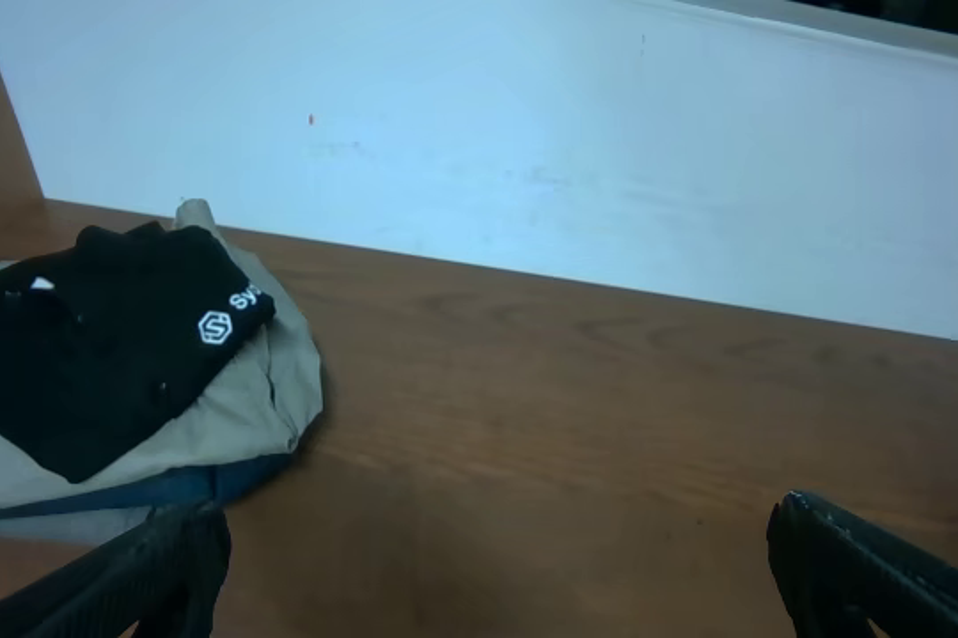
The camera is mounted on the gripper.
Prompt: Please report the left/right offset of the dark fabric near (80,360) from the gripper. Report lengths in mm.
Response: left: 294

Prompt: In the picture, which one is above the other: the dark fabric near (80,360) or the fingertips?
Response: the dark fabric near (80,360)

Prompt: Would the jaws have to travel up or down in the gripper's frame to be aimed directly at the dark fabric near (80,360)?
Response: down

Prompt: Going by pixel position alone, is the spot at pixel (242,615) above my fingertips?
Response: no

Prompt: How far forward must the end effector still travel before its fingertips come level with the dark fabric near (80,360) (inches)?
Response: 10.8

